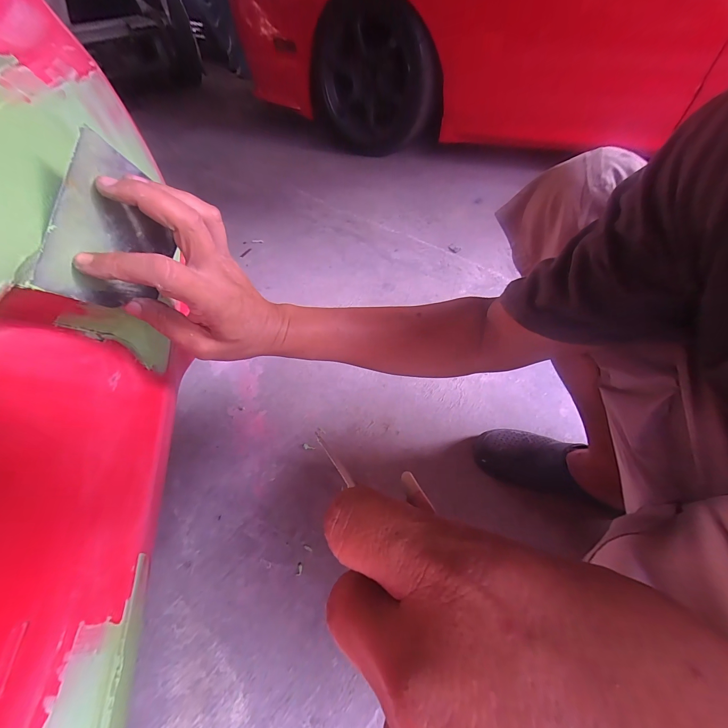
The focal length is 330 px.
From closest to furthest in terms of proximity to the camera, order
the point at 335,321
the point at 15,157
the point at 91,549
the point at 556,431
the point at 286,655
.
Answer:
the point at 15,157, the point at 91,549, the point at 335,321, the point at 286,655, the point at 556,431

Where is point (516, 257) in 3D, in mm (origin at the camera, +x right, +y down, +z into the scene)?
(184, -129, 397)

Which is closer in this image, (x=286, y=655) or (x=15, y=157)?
(x=15, y=157)

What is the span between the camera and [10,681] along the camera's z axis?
0.161 metres

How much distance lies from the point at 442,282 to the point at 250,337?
0.875 m

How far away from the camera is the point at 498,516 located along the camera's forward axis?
1.949 ft

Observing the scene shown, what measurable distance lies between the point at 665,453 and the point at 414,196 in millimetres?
1449

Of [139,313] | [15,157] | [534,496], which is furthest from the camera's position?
[534,496]

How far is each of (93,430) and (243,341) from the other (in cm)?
12.9

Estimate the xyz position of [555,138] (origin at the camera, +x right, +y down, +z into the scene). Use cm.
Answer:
(90.2, -106.2, 154.8)

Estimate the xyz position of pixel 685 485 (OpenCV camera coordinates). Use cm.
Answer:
(29.4, 11.1, 30.0)

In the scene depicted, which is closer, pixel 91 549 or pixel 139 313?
pixel 91 549

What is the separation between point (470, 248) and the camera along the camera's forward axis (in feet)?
3.830

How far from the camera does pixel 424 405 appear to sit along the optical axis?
2.450ft

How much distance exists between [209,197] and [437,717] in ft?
6.592

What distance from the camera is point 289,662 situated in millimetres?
478

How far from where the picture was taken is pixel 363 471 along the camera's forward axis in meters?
0.669

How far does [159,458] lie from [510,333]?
0.373m

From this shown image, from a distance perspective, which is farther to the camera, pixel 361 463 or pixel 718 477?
pixel 361 463

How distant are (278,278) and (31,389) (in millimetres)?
994

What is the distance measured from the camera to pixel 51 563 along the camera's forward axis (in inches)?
7.65

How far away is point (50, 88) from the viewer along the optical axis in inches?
9.90

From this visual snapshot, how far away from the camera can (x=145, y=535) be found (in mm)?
258
